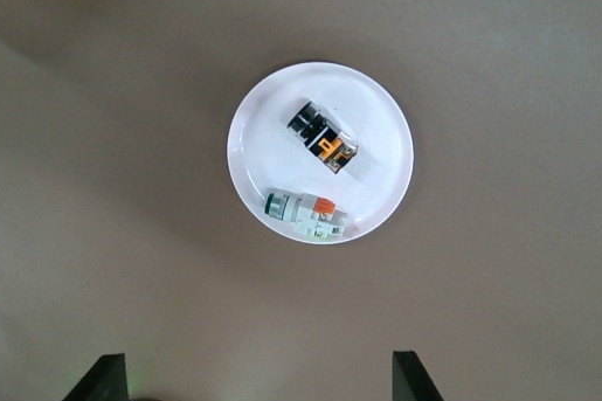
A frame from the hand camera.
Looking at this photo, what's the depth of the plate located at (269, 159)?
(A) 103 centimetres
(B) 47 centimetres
(B) 47 centimetres

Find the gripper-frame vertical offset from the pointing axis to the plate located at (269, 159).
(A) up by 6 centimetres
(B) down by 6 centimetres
(A) up by 6 centimetres

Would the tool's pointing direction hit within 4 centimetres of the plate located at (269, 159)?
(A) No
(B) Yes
(A) No

